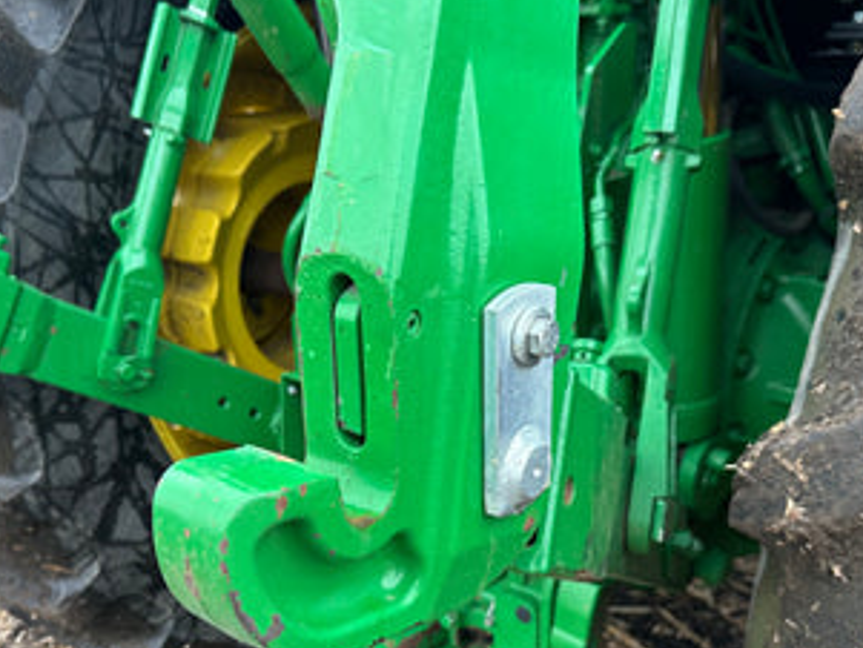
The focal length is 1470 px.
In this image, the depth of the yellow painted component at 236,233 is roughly 6.1 ft.
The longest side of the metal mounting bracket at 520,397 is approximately 0.6 ft.
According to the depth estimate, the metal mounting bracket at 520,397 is 3.6 ft from the camera.
